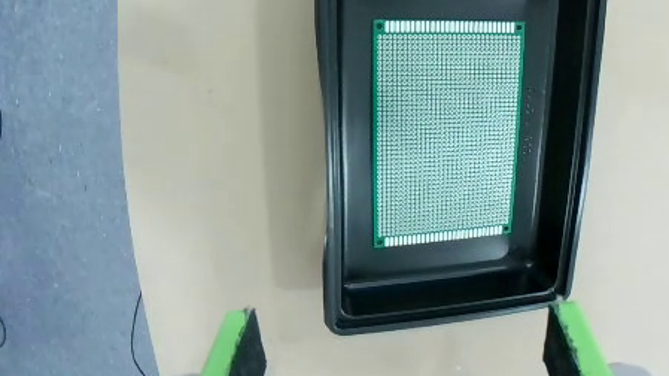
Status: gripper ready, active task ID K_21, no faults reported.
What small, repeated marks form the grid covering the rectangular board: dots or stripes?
Dots
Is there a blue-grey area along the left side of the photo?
Yes, a blue-grey area runs along the left side.
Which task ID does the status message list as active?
The active task ID is K_21.
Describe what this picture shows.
A green perforated circuit board lies in a black tray on a tan surface, with two green-and-black gripper fingers at the bottom edge.
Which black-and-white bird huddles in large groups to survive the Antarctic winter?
The emperor penguin
